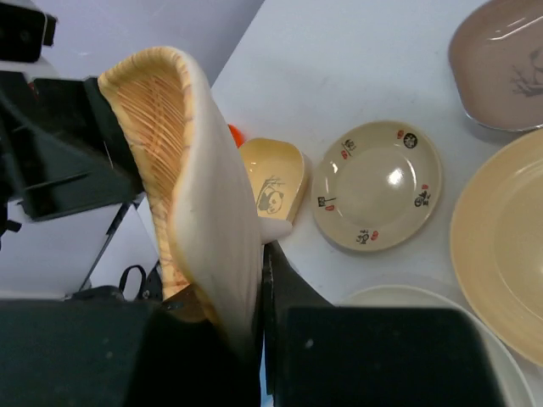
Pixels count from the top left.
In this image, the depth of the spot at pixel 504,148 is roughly 11.1 inches.
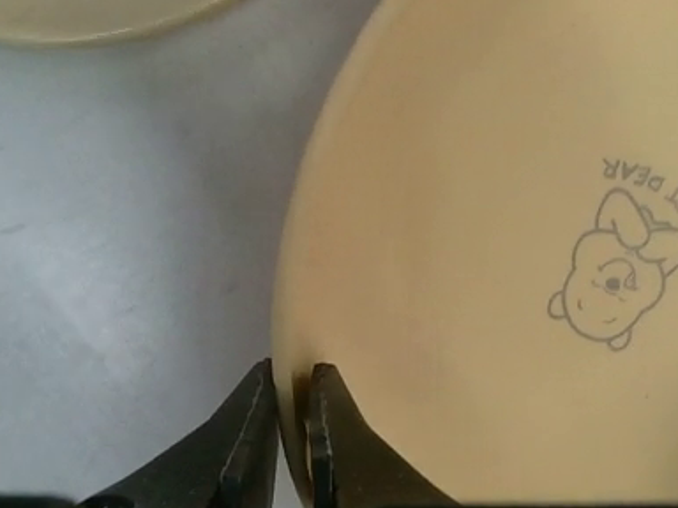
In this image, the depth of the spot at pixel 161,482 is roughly 3.2 inches.
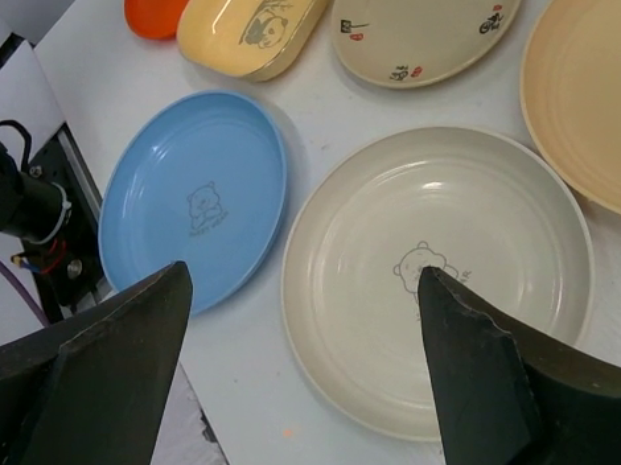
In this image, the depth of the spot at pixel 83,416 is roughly 3.4 inches.
